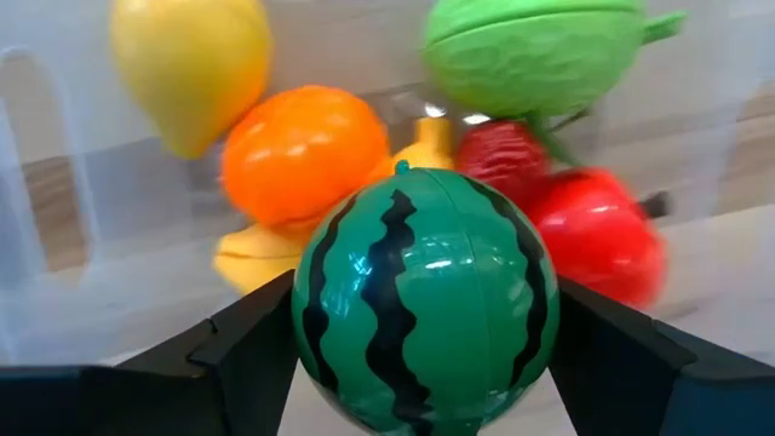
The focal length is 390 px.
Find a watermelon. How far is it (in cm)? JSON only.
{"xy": [423, 297], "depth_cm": 7.0}
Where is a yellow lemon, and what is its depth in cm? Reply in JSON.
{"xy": [191, 67], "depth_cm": 10.9}
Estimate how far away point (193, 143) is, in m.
0.12
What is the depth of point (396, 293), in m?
0.07
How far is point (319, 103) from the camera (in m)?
0.12
